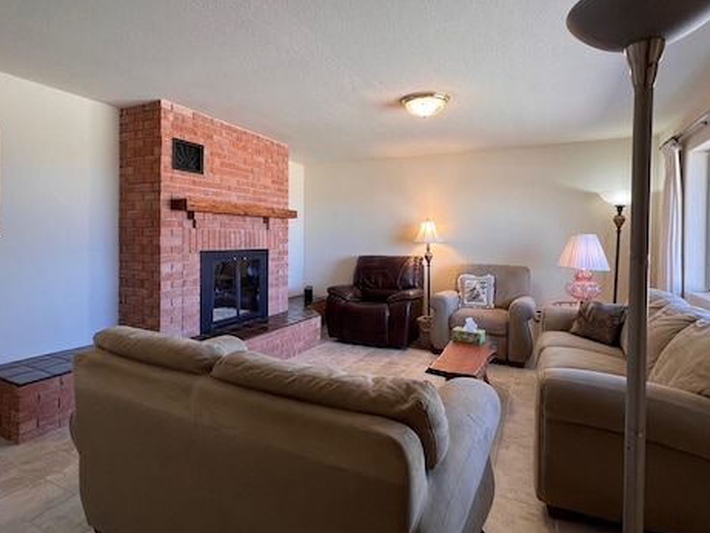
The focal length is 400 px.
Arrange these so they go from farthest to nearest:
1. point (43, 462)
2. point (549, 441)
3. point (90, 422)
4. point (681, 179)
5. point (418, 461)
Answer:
point (681, 179) > point (43, 462) > point (549, 441) > point (90, 422) > point (418, 461)

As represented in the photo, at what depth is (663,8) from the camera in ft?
2.62

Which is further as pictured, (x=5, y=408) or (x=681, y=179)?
(x=681, y=179)

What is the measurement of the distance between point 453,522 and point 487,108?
9.64ft

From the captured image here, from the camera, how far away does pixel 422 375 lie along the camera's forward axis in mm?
3530

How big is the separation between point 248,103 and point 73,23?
4.27ft

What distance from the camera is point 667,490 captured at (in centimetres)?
162

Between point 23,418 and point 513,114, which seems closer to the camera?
point 23,418

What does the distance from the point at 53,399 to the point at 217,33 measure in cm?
234

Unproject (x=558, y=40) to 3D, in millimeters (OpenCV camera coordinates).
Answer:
(1052, -1182, 2063)

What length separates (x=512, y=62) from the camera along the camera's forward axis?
7.59 feet

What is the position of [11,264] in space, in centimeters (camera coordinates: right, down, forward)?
(-228, -2, 255)

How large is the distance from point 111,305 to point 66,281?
16.1 inches

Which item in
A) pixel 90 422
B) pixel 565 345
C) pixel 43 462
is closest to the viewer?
pixel 90 422

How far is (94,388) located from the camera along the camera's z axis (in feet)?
4.74

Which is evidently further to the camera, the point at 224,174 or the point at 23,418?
the point at 224,174

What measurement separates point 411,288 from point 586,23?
4016mm

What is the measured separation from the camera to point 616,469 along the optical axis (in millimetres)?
1682

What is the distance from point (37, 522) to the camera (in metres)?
1.68

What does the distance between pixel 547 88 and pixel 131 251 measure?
333 cm

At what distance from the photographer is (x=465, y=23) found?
6.18 ft

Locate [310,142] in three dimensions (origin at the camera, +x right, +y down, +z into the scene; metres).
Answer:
(-0.50, -1.38, 4.30)

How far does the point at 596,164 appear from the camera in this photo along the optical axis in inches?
169
